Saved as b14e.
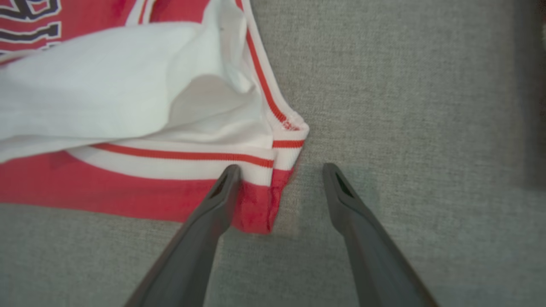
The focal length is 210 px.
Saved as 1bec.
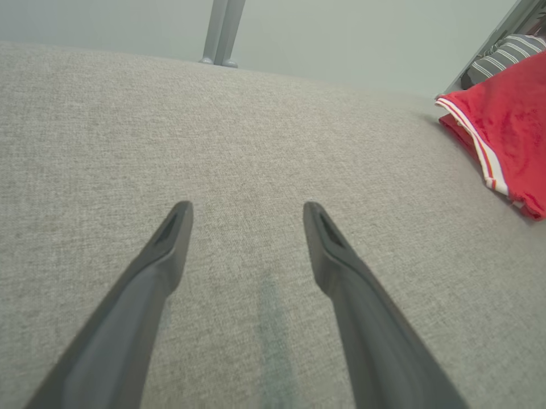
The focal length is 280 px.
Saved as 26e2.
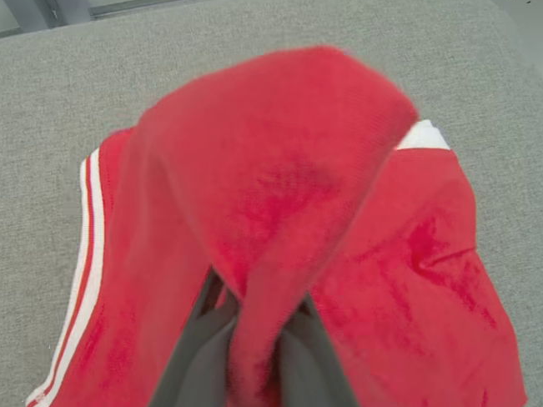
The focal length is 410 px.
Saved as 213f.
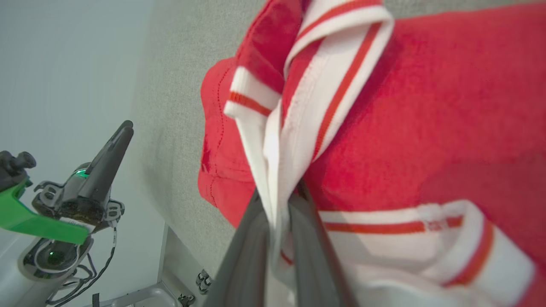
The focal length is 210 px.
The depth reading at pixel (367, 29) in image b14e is 4.1 inches.
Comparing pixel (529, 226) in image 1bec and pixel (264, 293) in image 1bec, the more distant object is pixel (529, 226) in image 1bec.
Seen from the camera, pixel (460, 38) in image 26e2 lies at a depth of 12.4 inches.
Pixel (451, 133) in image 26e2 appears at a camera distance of 11.4 inches.
